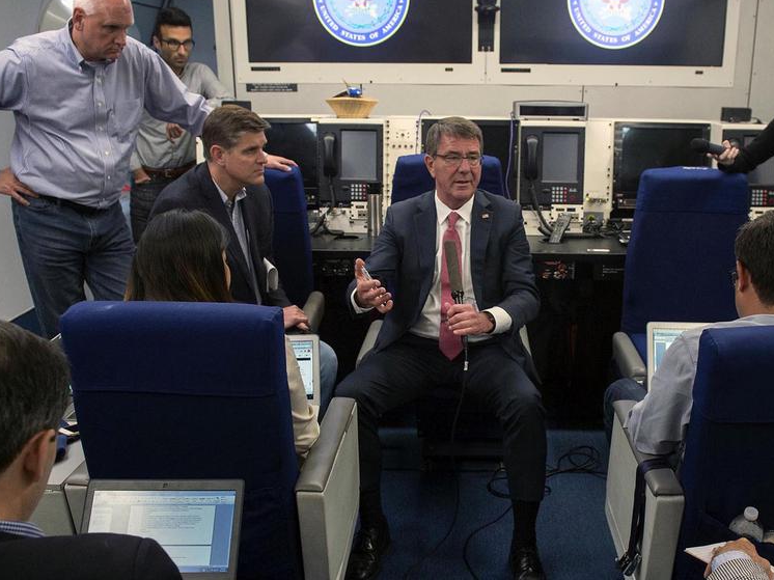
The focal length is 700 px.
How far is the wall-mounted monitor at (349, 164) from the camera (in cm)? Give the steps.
Opposite edges: (344, 122), (344, 205)
Real span ~ 37.6 cm
Apparent span = 205 - 122 = 83 px
Distance = focal length * real span / apparent span = 700 * 37.6 / 83 = 317.1 cm
